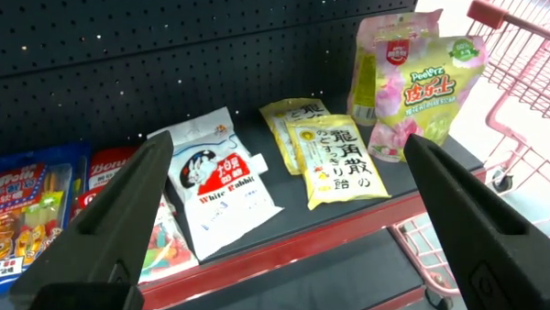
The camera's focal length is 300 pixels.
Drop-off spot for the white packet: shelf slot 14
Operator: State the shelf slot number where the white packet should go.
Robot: The white packet should go in shelf slot 14.
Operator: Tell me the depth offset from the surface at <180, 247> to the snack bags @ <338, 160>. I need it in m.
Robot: 0.097
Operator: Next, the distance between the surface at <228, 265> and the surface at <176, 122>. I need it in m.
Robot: 0.297
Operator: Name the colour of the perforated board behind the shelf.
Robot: The perforated board is black.
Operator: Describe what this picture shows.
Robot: A gripper's two dark fingers are in front of a store-style shelf holding several colourful packets, with a black pegboard behind it and a pink wire cart to the right.
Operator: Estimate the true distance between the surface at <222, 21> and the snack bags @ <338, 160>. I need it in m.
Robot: 0.299
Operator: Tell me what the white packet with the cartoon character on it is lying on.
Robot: The white packet is lying on a dark shelf with a red front edge.
